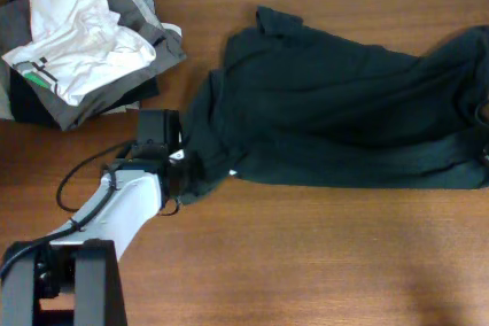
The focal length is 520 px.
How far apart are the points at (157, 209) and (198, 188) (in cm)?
19.7
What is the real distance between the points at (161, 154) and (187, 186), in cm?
13.4
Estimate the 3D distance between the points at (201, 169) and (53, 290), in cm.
37.1
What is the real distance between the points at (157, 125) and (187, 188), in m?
0.16
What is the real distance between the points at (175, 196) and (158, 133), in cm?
15.6
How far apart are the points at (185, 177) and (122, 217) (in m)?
0.26
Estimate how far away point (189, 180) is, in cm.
84.2
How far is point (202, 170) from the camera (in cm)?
84.3
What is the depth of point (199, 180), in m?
0.84
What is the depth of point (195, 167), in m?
0.84
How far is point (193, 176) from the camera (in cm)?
84.2
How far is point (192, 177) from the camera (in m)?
0.84
